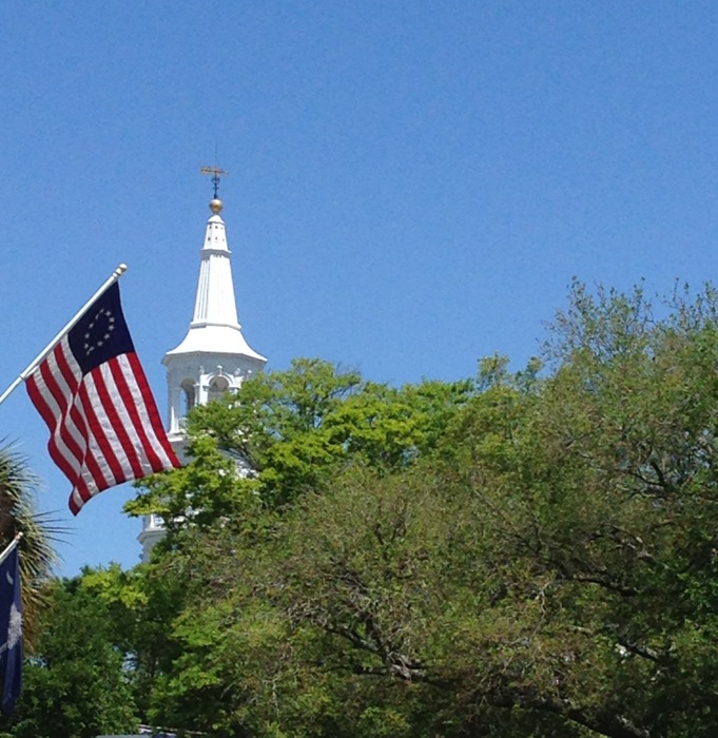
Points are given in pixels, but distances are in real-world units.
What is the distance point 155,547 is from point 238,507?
3780 mm

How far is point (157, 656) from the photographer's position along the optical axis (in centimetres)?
6519

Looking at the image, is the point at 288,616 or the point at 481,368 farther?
the point at 481,368

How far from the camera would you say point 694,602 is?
96.2ft

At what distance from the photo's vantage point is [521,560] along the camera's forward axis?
3183 cm

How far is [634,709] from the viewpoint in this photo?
3114cm

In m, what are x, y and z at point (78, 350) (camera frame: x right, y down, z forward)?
(-2.81, -0.18, 20.64)

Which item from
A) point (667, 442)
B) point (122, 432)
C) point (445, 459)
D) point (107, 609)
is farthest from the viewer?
point (107, 609)

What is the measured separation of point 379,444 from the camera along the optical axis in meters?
54.7

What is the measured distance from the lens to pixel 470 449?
44875 millimetres

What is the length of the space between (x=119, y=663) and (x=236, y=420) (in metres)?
24.2

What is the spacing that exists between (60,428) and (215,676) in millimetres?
30876

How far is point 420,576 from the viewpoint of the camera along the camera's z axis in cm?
3412

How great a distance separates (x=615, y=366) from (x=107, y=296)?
12.8 metres

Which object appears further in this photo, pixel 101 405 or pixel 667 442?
pixel 667 442

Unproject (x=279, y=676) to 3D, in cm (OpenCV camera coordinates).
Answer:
(-141, 548, 3672)

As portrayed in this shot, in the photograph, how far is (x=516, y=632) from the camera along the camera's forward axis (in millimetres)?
30688

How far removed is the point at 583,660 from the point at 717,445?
4.15 m

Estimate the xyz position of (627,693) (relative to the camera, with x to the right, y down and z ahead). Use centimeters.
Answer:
(404, 487, 3095)

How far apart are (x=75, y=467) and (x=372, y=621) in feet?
47.6

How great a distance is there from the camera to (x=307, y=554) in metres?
36.0

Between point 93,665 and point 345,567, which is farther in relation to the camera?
point 93,665

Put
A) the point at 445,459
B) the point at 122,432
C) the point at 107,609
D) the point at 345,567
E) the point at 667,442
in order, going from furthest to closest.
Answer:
the point at 107,609
the point at 445,459
the point at 345,567
the point at 667,442
the point at 122,432
